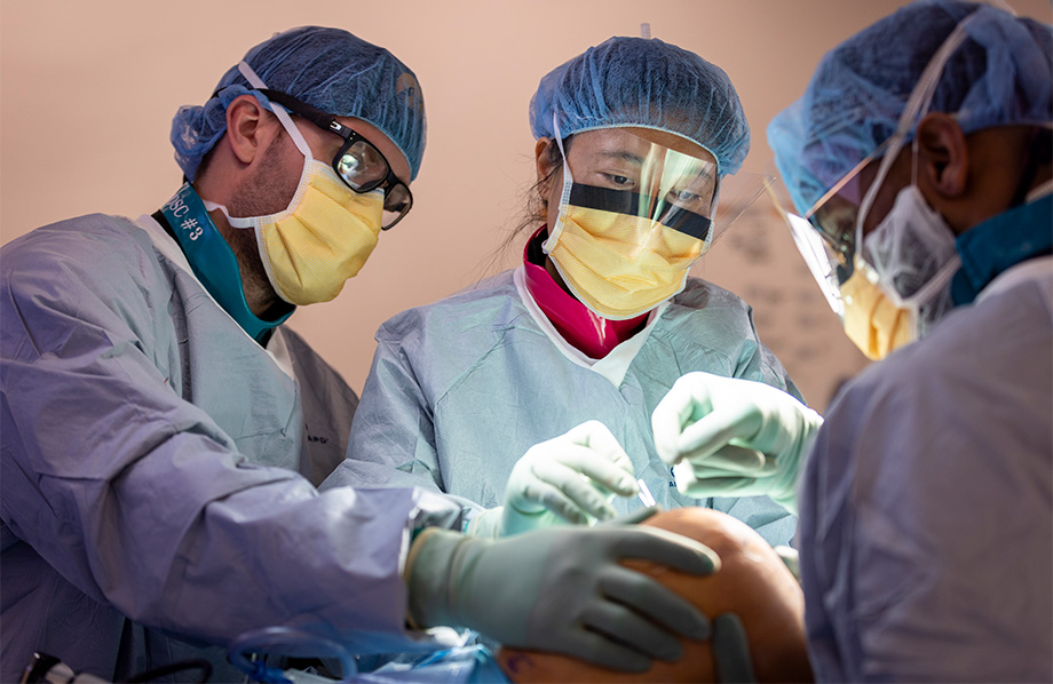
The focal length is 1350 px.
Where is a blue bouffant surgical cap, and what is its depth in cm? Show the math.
Position in the image: (315, 84)
Endpoints: (180, 109), (416, 81)
Span in the image = √((416 − 180)² + (109 − 81)²) = 238 px
Physical span ≈ 26.4 cm
Distance from the camera = focal length × physical span / span in the image = 1350 × 26.4 / 238 = 149.7 cm
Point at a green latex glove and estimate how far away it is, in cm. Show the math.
Position in the image: (561, 590)
Endpoints: (405, 574), (705, 618)
Span in the image = √((705 − 405)² + (618 − 574)²) = 303 px
Physical span ≈ 22.5 cm
Distance from the camera = focal length × physical span / span in the image = 1350 × 22.5 / 303 = 100.2 cm
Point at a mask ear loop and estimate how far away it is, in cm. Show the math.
Position in the image: (910, 120)
Endpoints: (857, 253), (972, 13)
Span in the image = √((972 − 857)² + (253 − 13)²) = 266 px
Physical span ≈ 19.7 cm
Distance from the camera = focal length × physical span / span in the image = 1350 × 19.7 / 266 = 100.0 cm
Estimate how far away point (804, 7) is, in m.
1.750
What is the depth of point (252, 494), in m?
1.066
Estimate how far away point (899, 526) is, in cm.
89.5
